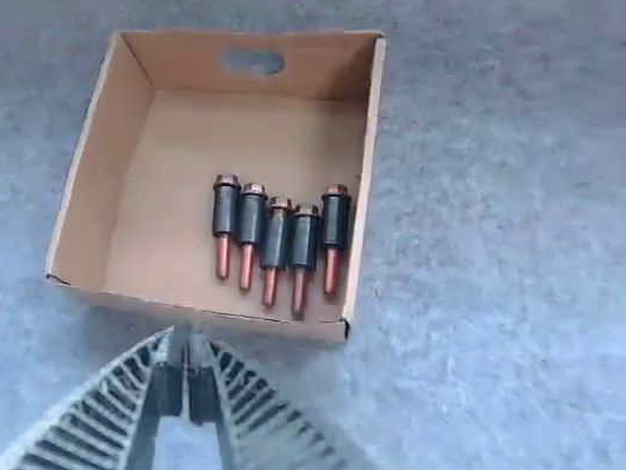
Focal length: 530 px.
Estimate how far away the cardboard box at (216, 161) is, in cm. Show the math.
Actual span ≈ 19.6 cm
Opposite edges: (196, 322), (232, 33)
Apparent span = √((232 − 196)² + (322 − 33)²) = 291 px
Depth = focal length × actual span ÷ apparent span = 530 × 19.6 ÷ 291 = 35.7 cm
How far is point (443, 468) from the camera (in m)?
0.31
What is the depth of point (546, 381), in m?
0.31
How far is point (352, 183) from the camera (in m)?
0.38
